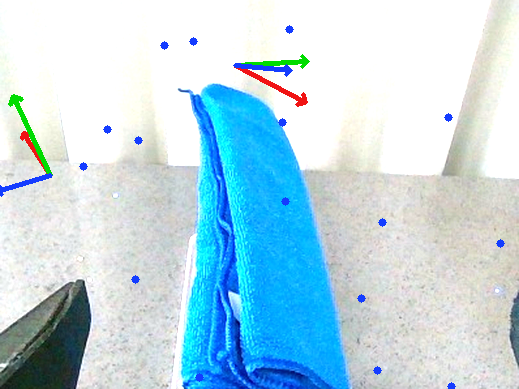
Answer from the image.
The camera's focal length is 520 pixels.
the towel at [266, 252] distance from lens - 33.2 centimeters
